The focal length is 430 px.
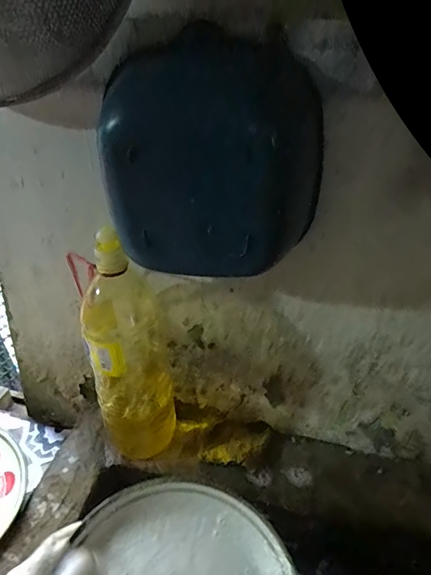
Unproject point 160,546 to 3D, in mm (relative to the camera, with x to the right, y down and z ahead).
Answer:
(-51, 239, 401)

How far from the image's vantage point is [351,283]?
472mm

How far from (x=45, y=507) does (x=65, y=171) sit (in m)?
0.381

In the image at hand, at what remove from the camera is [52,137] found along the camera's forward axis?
1.439 feet

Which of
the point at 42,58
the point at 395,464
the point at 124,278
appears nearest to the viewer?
the point at 42,58

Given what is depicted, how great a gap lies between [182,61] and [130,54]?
6.1 centimetres

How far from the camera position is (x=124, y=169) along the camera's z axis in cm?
36.4

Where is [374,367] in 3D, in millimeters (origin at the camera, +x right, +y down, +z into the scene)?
(190, 96, 521)

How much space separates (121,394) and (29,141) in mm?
296

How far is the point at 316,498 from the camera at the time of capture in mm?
532

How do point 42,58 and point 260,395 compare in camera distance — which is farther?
point 260,395

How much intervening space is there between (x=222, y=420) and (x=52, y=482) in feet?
0.750

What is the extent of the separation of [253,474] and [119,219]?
1.168ft

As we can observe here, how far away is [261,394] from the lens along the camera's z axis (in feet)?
1.901

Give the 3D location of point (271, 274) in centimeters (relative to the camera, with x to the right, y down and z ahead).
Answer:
(6.3, -1.5, 48.8)

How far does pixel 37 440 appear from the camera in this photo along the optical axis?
0.630 meters

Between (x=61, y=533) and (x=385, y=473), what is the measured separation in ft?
1.286

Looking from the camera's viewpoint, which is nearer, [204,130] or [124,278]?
[204,130]

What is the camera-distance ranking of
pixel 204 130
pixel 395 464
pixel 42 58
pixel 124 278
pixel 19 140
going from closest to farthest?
pixel 204 130 → pixel 42 58 → pixel 19 140 → pixel 124 278 → pixel 395 464

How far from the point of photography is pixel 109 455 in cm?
55.7

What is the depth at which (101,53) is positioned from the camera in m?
0.384

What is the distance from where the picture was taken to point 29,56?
378mm
